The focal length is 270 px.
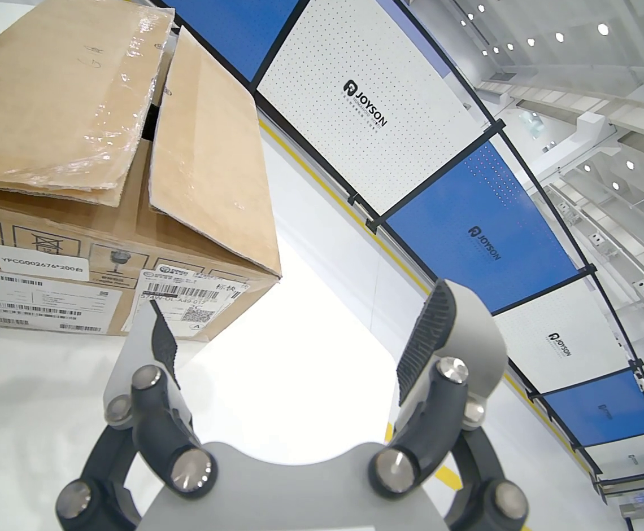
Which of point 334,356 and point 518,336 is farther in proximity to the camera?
point 518,336

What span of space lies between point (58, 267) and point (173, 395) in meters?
0.17

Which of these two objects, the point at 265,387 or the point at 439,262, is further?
the point at 439,262

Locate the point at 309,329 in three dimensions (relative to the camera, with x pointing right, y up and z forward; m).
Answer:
(-0.027, -0.113, 0.460)

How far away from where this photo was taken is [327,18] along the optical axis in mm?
1788

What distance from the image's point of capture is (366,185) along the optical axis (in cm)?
235.2

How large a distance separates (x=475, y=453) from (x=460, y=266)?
2.73m

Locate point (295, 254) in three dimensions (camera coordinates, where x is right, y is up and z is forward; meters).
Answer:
(-0.059, 0.015, 0.534)

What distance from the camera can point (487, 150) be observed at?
2005mm

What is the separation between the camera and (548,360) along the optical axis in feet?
9.11

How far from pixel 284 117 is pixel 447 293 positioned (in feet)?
8.10

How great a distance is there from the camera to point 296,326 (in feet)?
1.45

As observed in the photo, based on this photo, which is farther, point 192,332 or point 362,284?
point 362,284

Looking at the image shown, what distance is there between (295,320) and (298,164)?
1.91 meters

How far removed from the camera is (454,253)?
248.6 centimetres

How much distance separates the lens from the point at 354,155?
7.383 feet

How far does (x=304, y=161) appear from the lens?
2.23 meters
